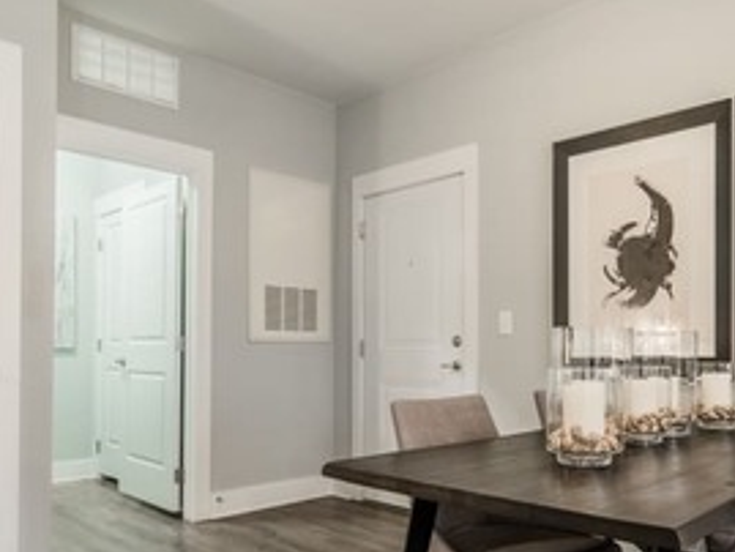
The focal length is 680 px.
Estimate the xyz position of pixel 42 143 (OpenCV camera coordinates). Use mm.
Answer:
(-1292, -506, 3046)

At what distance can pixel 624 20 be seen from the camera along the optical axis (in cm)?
323

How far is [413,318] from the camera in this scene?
4225 millimetres

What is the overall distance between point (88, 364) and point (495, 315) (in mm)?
3507

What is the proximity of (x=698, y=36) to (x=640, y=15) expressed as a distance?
33cm

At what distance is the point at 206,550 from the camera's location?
3.41 meters

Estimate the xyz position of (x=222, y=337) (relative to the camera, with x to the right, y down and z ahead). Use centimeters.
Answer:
(-84, 40, 421)

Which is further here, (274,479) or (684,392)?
(274,479)

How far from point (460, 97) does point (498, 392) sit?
1.72 m

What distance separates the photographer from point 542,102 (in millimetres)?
3585

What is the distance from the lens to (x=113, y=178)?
539cm

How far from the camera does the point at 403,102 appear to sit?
175 inches

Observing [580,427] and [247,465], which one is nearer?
[580,427]

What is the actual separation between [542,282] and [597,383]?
2.09 meters

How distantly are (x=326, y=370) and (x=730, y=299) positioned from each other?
9.14 feet

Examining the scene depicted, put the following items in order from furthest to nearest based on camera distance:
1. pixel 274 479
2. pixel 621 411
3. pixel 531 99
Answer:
pixel 274 479
pixel 531 99
pixel 621 411

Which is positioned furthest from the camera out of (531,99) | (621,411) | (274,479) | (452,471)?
(274,479)

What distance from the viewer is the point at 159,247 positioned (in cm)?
454

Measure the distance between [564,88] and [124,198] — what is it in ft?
10.1

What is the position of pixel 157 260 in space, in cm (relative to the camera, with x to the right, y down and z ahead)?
(-129, -5, 455)

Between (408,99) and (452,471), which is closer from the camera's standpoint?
(452,471)

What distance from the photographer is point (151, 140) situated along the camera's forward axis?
3.99 m

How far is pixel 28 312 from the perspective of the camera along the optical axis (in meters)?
2.96
